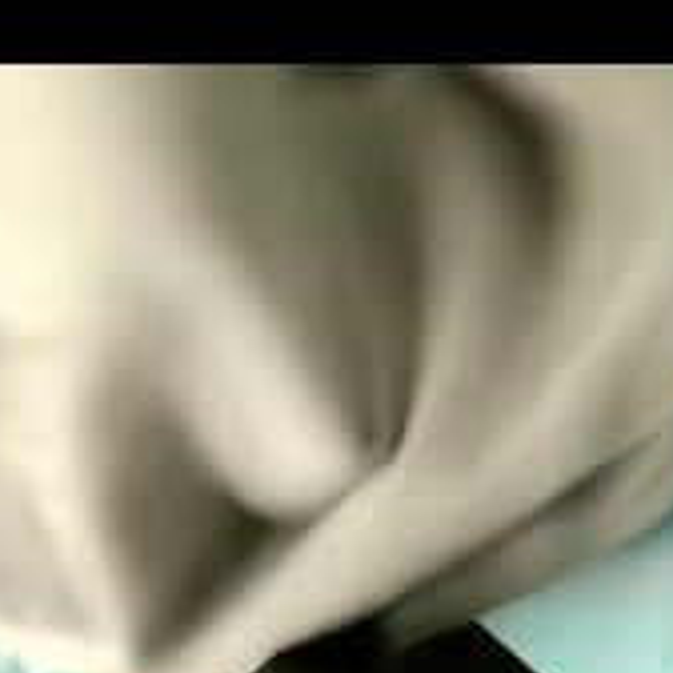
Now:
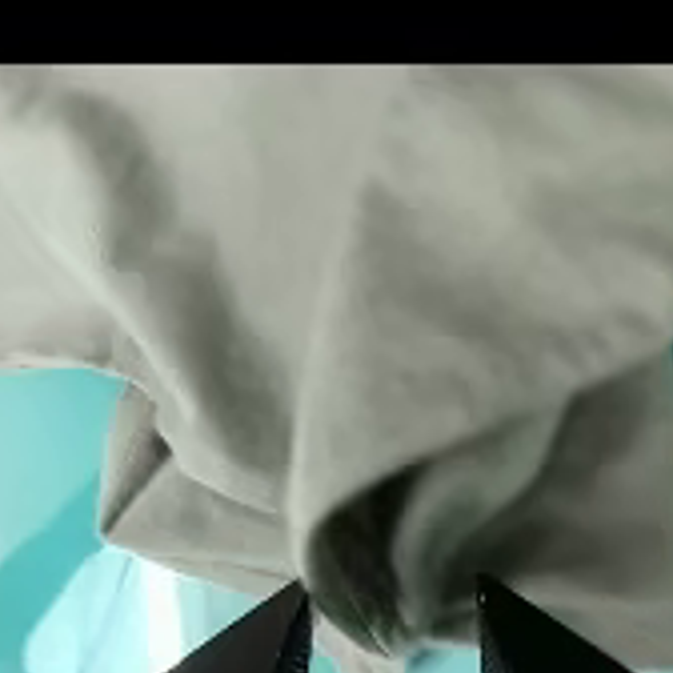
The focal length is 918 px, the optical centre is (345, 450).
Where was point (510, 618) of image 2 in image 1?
on the gripper
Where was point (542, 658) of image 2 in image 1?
on the gripper
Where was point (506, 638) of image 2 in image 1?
on the gripper
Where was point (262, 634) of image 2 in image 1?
on the gripper
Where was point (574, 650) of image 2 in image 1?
on the gripper
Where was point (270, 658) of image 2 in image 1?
on the gripper
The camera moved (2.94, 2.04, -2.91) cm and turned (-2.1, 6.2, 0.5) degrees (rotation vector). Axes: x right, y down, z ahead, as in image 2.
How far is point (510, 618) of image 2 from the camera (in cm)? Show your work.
Same point in image 1: it moves with the camera, so can't triangulate
Depth by eye ≈ 14.4 cm
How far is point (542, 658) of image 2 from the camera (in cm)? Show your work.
Same point in image 1: it moves with the camera, so can't triangulate
Depth by eye ≈ 12.7 cm
